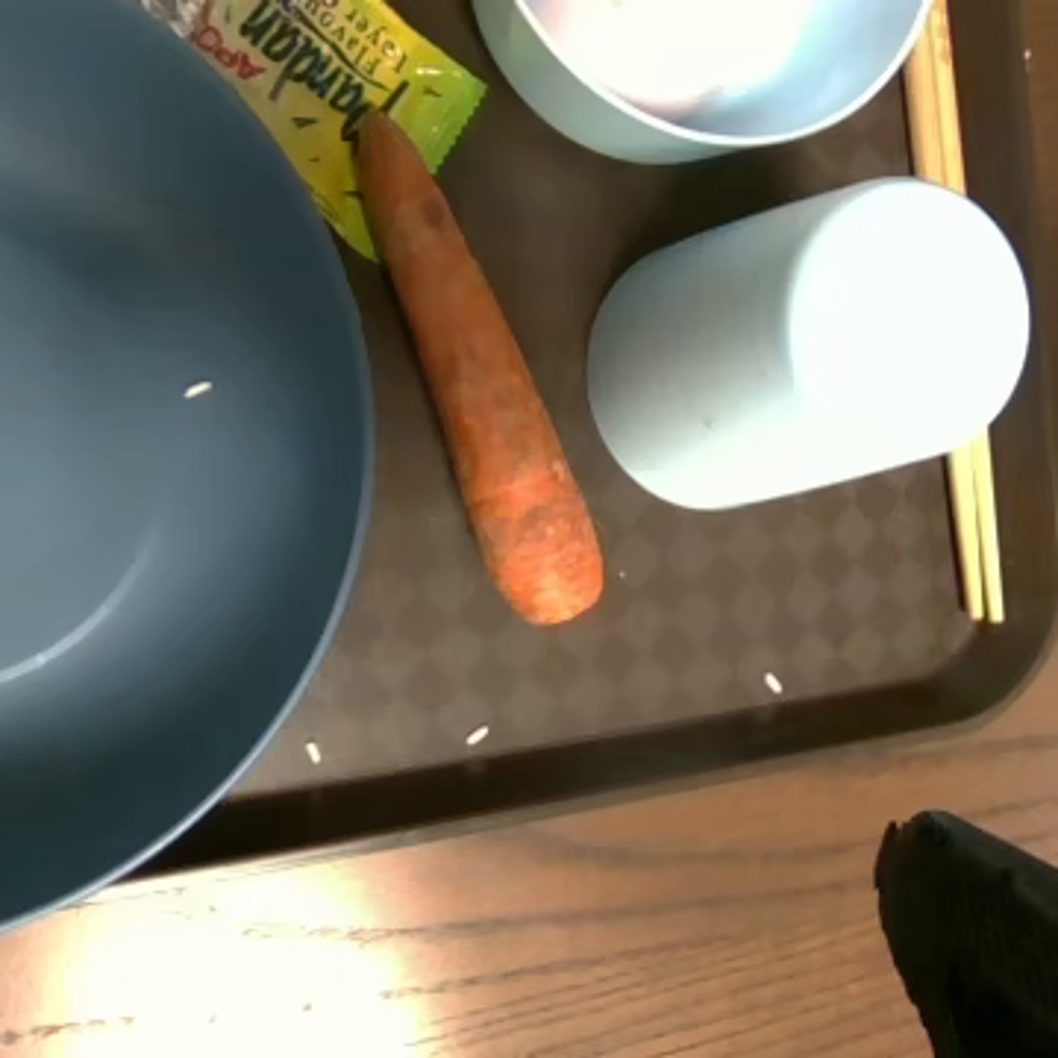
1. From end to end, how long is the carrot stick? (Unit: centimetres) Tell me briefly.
Maybe 13.3 cm.
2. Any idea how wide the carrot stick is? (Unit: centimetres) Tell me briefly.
roughly 2.2 cm
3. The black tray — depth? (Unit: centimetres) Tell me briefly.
About 27.6 cm from the camera.
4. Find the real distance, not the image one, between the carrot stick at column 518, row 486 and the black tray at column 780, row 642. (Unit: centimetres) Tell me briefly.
Roughly 10.2 cm in a straight line.
